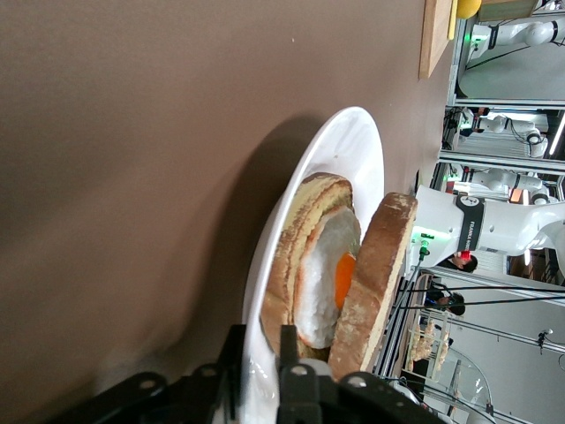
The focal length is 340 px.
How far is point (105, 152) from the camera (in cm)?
9.8
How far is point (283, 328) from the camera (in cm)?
15.4
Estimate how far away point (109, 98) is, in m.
0.097
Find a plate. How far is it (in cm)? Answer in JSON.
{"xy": [346, 149], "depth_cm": 22.1}
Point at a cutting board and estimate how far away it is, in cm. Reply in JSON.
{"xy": [430, 41], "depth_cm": 55.4}
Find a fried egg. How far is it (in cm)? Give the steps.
Position in the image: (328, 258)
Edge pixels: (308, 344), (340, 207)
Size in the image = √((340 − 308)² + (344 − 207)²) = 141 px
Real size ≈ 8.5 cm
Distance from the camera = focal length × real size / size in the image = 340 × 8.5 / 141 = 20.5 cm
